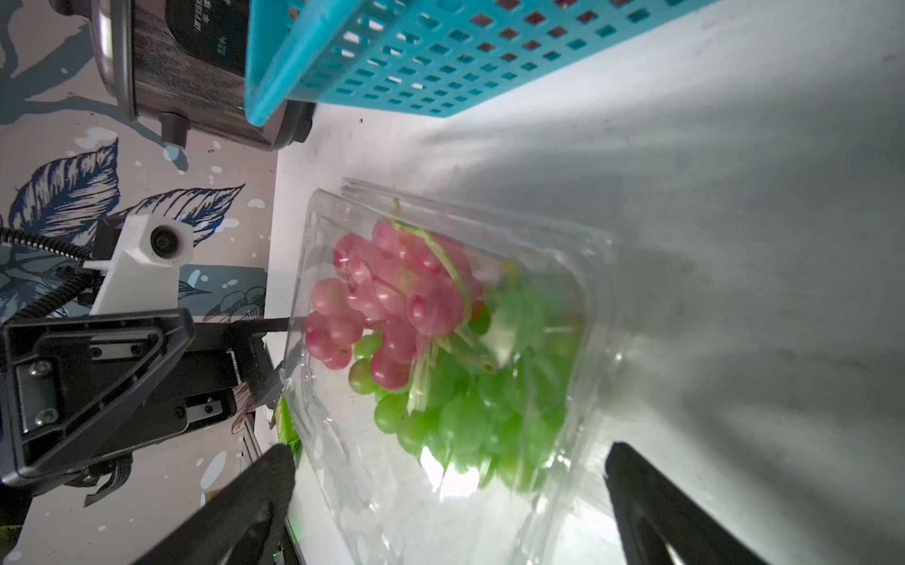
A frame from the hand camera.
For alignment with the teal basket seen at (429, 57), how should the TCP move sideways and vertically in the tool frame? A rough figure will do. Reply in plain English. Centering the claw on the teal basket means moving it 9 mm to the left and 105 mm up.
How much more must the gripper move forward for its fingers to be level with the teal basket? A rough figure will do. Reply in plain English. Moving straight along its axis, the tool tip reaches the level of the teal basket after 83 mm.
